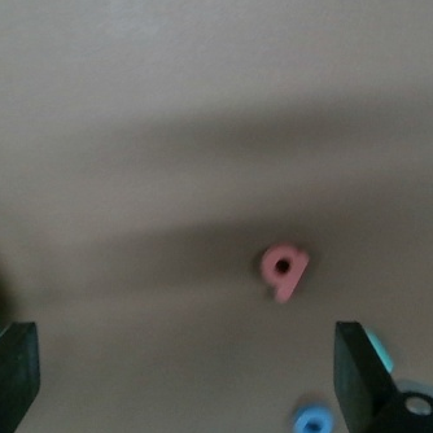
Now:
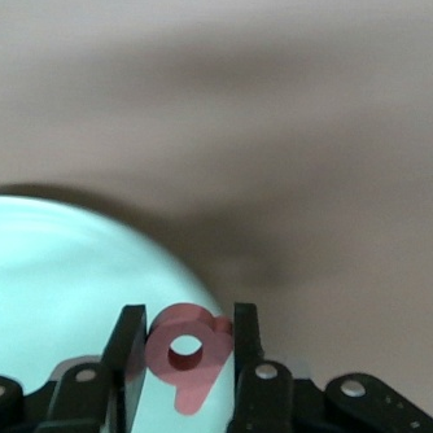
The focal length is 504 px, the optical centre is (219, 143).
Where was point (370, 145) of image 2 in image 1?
[120, 157]
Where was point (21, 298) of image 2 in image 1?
out of view
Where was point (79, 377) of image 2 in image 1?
on the gripper
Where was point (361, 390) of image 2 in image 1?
on the gripper
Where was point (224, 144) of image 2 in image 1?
[6, 152]
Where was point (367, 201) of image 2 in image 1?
[122, 203]
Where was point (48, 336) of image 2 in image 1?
out of view
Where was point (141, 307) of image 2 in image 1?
on the gripper
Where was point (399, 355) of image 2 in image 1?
[160, 338]
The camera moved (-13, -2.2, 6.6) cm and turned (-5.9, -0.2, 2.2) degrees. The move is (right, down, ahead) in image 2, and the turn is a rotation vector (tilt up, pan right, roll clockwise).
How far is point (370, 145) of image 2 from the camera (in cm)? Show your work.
Match in image 1: (120, 157)
Lens distortion: small
Corrected for the turn = (120, 157) rotated by (5.9, 0.2, -2.2) degrees = (121, 109)
Parallax in x = 121 - 370 = -249 px
Pixels from centre = 121 - 219 = -98 px
Depth = (focal length · move right - pixels from centre · move ahead) / parallax = (504 · (-13) - (-98) · 6.6) / (-249) = (-6552 - (-646.8)) / (-249) = -5905.2 / (-249) = 23.7 cm
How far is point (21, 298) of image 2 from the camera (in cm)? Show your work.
Match in image 1: out of view, so can't triangulate
Estimated depth ≈ 24.8 cm
